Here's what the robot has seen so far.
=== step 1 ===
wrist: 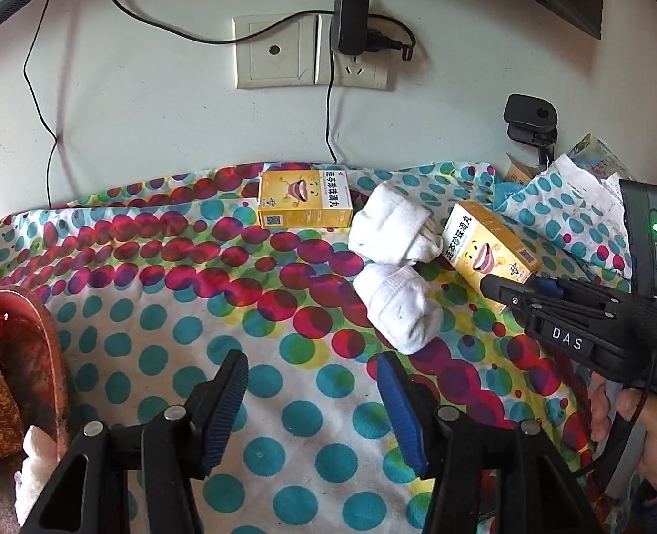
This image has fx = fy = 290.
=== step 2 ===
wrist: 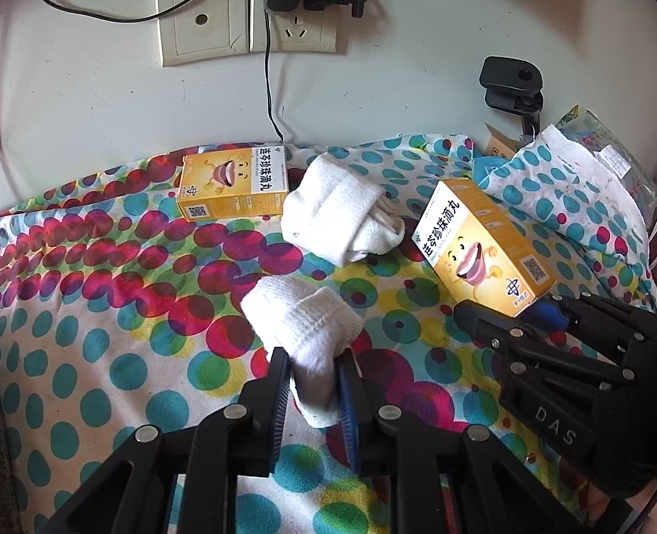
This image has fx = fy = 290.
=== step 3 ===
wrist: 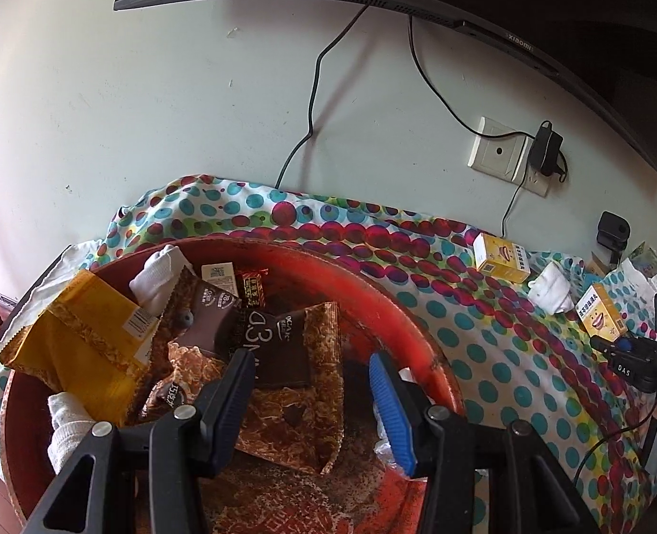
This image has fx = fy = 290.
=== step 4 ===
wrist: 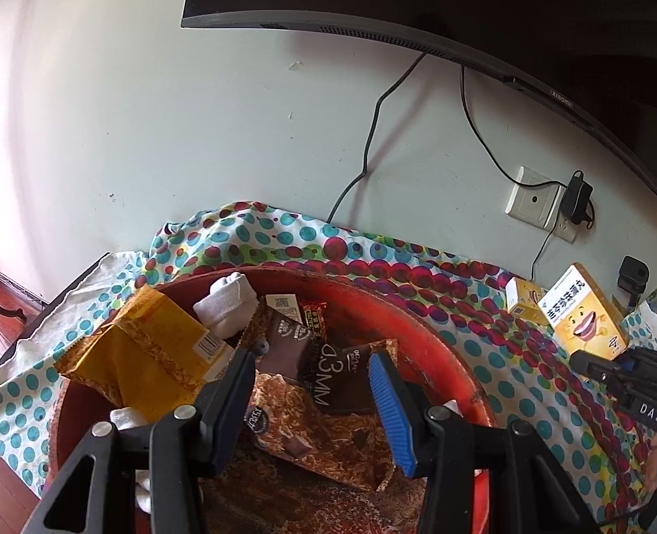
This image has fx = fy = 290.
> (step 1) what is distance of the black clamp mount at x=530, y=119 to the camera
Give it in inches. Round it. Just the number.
11
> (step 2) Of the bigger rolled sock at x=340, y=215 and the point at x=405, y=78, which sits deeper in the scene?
point at x=405, y=78
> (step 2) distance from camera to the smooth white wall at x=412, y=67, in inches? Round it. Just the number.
11
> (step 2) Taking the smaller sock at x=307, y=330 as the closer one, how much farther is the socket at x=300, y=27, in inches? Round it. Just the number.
4
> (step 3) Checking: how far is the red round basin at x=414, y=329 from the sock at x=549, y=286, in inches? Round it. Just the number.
10
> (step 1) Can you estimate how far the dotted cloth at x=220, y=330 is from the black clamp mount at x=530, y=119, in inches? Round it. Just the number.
17
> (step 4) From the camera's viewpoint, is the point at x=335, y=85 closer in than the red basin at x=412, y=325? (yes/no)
no
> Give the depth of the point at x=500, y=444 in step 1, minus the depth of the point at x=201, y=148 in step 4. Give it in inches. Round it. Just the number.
-14
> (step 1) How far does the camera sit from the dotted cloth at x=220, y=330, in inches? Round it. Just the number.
8
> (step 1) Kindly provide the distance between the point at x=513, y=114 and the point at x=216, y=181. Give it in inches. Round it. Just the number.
16
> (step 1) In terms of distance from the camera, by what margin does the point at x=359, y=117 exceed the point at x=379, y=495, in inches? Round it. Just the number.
8
